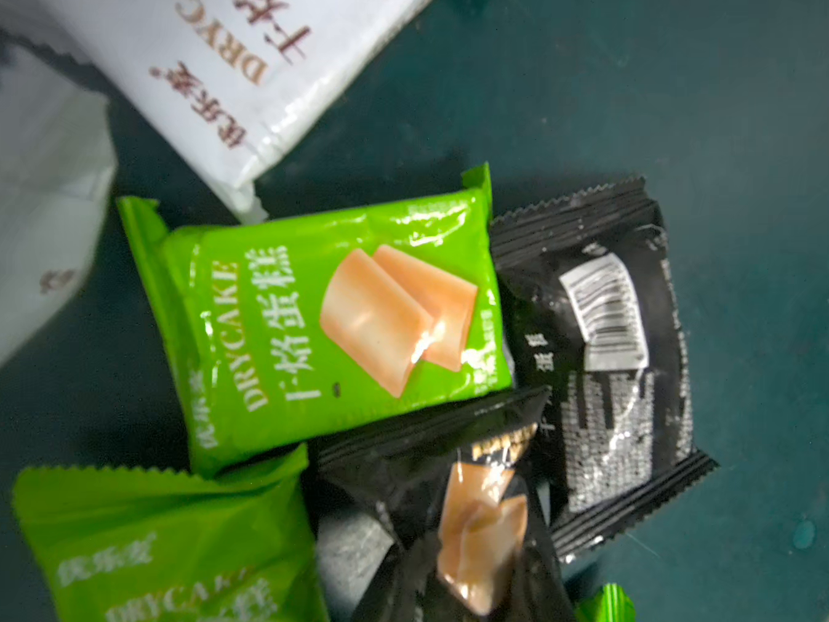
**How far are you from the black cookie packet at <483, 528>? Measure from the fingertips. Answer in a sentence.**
The separation between the fingertips and the black cookie packet at <483, 528> measures 0.7 inches.

